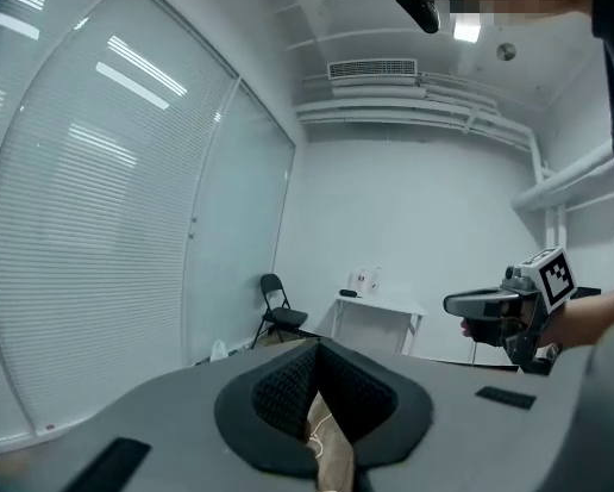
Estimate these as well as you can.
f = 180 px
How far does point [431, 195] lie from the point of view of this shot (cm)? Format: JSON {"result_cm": 178.7}
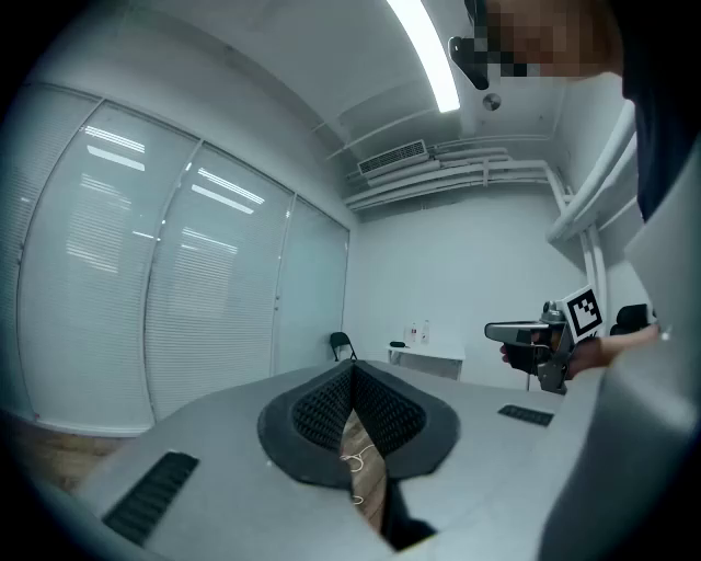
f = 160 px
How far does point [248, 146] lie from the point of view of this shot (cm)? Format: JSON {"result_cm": 123.4}
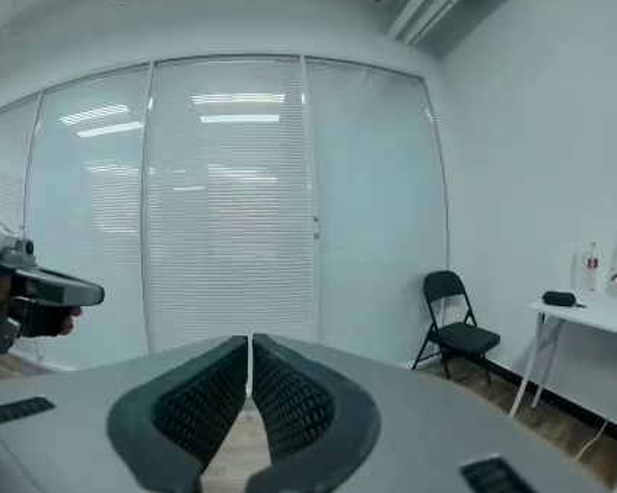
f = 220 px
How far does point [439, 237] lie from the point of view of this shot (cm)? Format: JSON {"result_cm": 168.8}
